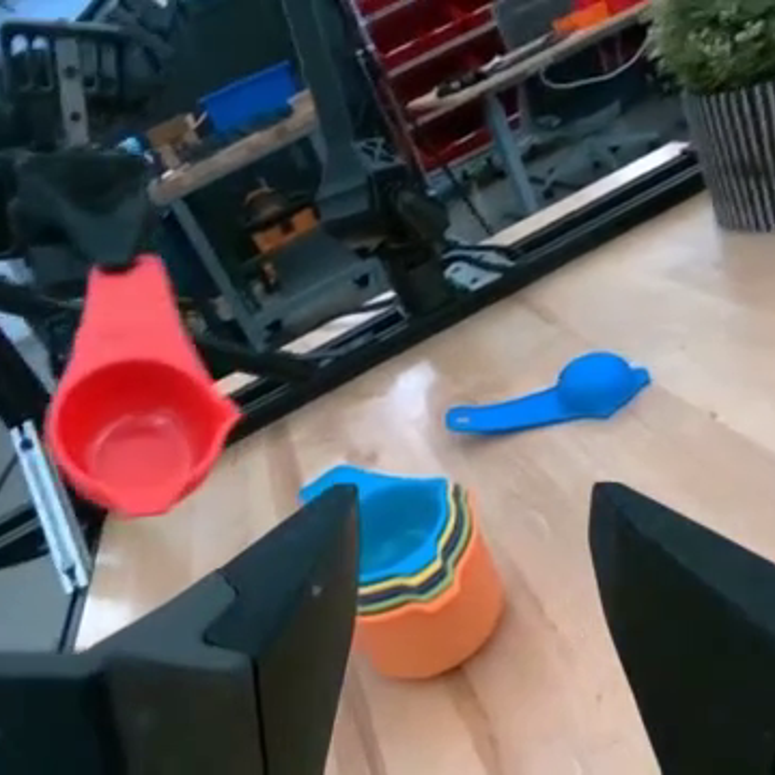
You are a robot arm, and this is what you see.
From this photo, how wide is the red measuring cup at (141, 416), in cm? Best guess: 6.0 cm.
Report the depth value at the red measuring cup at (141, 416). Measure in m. It's roughly 0.266 m from the lens.
